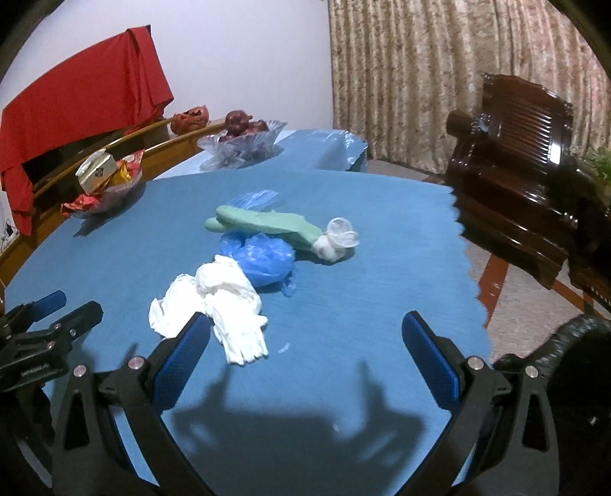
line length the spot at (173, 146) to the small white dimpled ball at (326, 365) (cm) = no small white dimpled ball in view
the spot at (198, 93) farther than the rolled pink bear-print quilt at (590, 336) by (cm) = not in this picture
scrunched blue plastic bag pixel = (260, 258)
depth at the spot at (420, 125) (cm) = 162
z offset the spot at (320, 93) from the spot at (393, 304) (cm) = 177
